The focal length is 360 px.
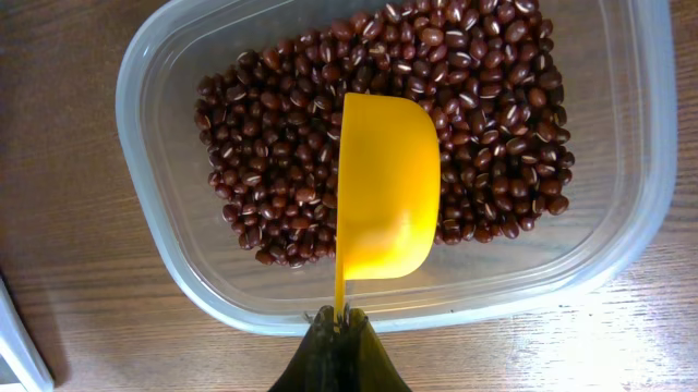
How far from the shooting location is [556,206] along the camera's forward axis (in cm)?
12.4

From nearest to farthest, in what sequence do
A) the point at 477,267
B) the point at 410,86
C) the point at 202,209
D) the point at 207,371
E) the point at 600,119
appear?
the point at 410,86 → the point at 600,119 → the point at 477,267 → the point at 202,209 → the point at 207,371

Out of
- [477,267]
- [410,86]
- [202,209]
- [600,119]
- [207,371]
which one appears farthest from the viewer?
[207,371]

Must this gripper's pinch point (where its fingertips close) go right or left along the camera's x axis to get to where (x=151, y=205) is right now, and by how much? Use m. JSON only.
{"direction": "left", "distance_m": 0.068}

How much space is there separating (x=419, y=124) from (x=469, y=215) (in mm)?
47

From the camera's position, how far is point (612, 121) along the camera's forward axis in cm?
15.2

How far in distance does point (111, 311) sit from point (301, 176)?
0.630 ft

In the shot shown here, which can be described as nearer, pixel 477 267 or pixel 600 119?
pixel 600 119

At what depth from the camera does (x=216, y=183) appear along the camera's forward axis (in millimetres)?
147

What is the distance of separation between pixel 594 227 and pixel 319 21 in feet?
0.504

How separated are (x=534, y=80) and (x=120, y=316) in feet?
0.906

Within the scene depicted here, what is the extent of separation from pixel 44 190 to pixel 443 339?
0.866 feet

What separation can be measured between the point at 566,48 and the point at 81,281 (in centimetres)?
31.1

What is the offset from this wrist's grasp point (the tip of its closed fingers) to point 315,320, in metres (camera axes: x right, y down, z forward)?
(-0.007, -0.006, -0.013)

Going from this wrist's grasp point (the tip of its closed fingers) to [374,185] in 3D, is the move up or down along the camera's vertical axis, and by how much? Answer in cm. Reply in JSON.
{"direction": "up", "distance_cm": 3.8}

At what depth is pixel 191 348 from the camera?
0.232 meters

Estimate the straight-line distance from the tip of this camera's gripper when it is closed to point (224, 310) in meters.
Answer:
0.056

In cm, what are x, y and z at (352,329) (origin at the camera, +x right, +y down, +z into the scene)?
(0.2, 3.0, 7.8)

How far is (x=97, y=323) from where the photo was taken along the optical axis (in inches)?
9.61

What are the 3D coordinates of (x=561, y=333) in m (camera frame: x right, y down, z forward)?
(0.112, 0.072, 0.182)

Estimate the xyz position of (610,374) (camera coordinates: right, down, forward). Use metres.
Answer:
(0.137, 0.093, 0.182)

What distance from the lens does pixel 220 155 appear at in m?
0.145

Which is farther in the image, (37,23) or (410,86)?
(37,23)

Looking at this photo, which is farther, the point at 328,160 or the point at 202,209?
the point at 202,209

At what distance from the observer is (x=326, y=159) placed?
13.9 centimetres

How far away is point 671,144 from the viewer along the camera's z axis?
0.089m

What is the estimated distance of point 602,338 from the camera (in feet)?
0.585
